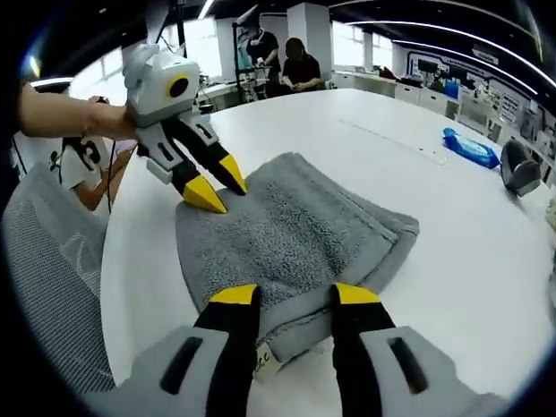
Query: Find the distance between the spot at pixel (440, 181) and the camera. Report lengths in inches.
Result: Roughly 8.5in.
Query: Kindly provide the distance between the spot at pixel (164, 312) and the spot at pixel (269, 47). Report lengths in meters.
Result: It's about 2.842m.
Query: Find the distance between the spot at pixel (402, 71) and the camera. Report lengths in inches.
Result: I'd say 152.9in.
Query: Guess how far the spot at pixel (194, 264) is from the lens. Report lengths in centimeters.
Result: Depth: 14.2cm.
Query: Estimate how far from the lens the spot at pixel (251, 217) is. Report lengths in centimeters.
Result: Somewhere near 17.1cm.
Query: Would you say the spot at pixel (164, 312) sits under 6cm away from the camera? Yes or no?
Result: No.
